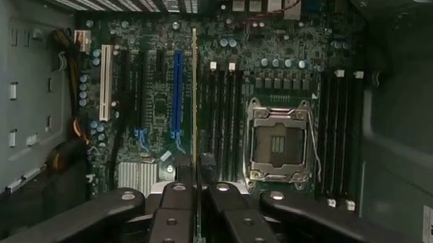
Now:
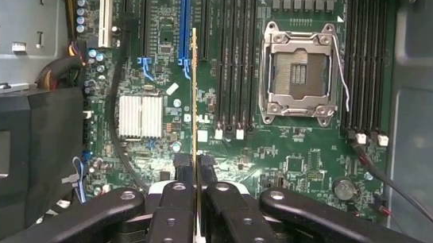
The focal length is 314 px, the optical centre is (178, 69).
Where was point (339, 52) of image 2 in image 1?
[313, 125]
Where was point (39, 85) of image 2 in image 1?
[48, 166]
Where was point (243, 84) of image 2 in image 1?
[229, 153]
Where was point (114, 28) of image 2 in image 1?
[114, 104]
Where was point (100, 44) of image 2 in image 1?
[101, 118]
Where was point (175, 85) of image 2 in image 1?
[169, 152]
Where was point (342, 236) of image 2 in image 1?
on the gripper
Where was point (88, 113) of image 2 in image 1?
[90, 177]
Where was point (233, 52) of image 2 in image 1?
[220, 124]
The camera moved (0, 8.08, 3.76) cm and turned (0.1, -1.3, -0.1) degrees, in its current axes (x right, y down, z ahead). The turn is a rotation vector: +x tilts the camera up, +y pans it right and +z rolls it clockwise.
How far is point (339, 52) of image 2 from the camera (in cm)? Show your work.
Match in image 1: (313, 125)
Lens distortion: small
Corrected for the turn = (313, 125) rotated by (-0.1, 1.3, 0.1) degrees = (321, 126)
Parallax in y = 126 - 52 = 74 px
Pixels from centre = 126 - 69 = 57 px
Depth = (focal length * move down - pixels from centre * move ahead) / parallax = (314 * 8.08 - 57 * 3.76) / 74 = (2537.12 - 214.32) / 74 = 2322.8 / 74 = 31.4 cm
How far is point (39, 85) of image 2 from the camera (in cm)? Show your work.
Match in image 1: (48, 166)
Lens distortion: small
Corrected for the turn = (48, 166) rotated by (-0.1, 1.3, 0.1) degrees = (56, 165)
Parallax in y = 165 - 85 = 80 px
Pixels from centre = 165 - 69 = 96 px
Depth = (focal length * move down - pixels from centre * move ahead) / parallax = (314 * 8.08 - 96 * 3.76) / 80 = (2537.12 - 360.96) / 80 = 2176.16 / 80 = 27.2 cm
